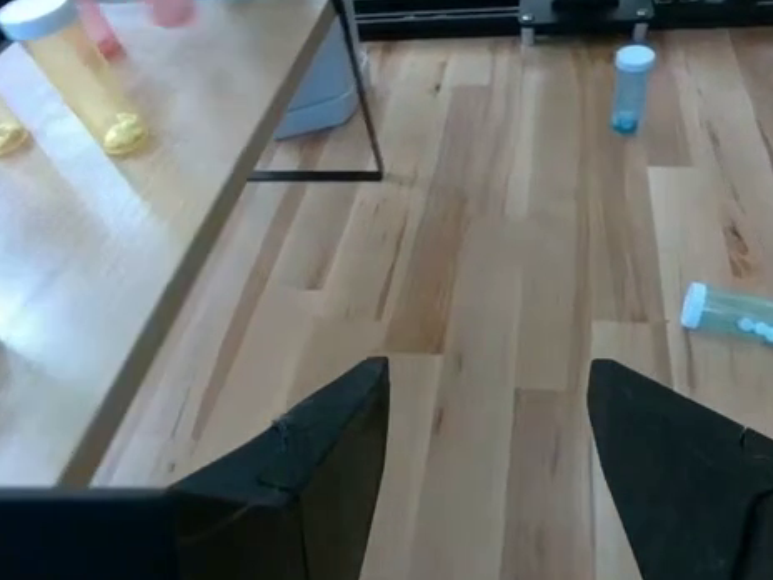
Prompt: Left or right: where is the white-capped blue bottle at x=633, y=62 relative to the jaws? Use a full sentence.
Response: Horizontally, the white-capped blue bottle at x=633, y=62 is offset from the gripper to the right.

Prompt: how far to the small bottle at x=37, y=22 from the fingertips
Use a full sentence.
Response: The gap from the gripper tips to the small bottle at x=37, y=22 is around 22.1 cm.

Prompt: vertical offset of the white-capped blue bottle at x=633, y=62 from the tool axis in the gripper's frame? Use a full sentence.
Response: The up/down offset of the white-capped blue bottle at x=633, y=62 from the tool axis, in the gripper's frame, is 7.9 cm up.

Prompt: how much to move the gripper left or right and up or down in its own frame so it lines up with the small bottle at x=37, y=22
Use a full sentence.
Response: The in-plane displacement from the gripper axis to the small bottle at x=37, y=22 amounts to 16.4 cm left and 8.2 cm up.

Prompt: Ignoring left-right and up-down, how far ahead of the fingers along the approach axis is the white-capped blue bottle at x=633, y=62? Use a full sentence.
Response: The fingertips would draw level with the white-capped blue bottle at x=633, y=62 after a forward move of 32.9 cm.

